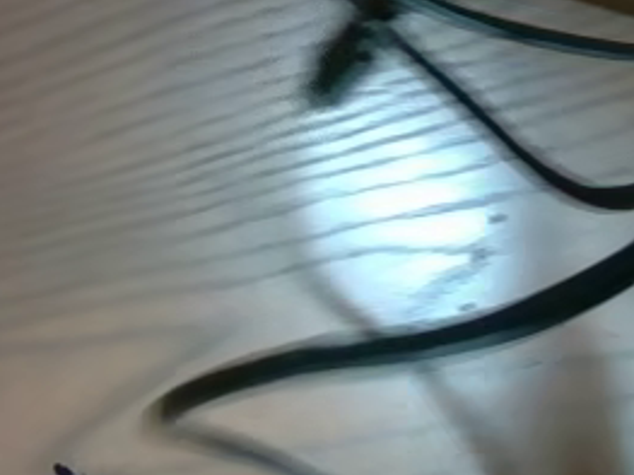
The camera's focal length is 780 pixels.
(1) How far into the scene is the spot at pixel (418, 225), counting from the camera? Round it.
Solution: About 9 in.
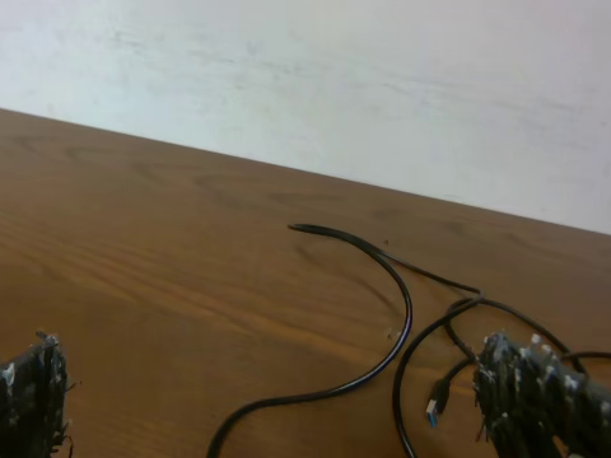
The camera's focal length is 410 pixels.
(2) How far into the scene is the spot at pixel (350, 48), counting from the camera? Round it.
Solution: About 21 in.
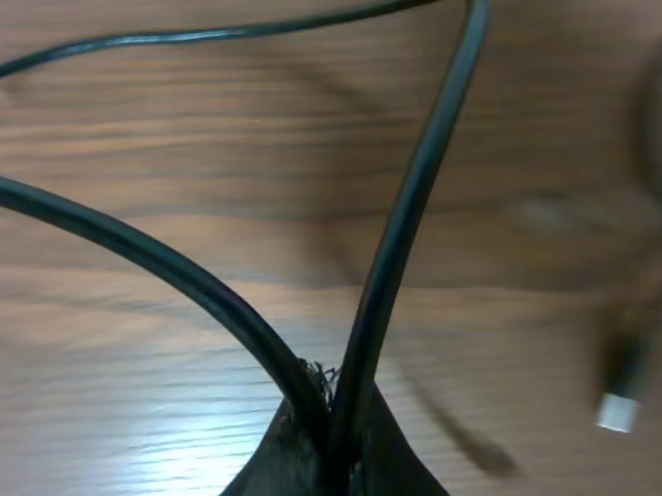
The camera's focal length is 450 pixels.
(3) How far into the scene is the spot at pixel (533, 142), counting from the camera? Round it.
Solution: About 7 in.
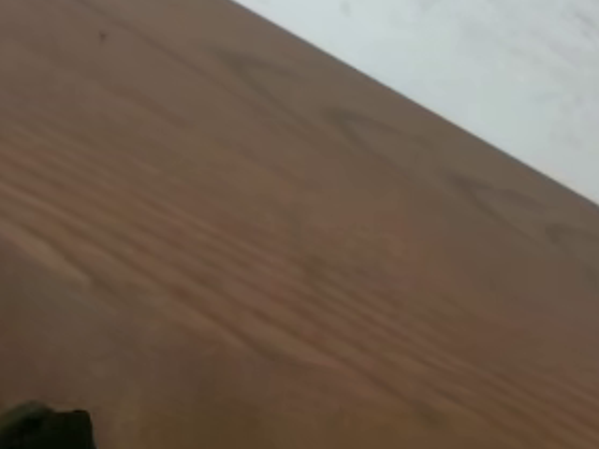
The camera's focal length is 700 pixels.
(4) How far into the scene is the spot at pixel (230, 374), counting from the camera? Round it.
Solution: About 12 in.
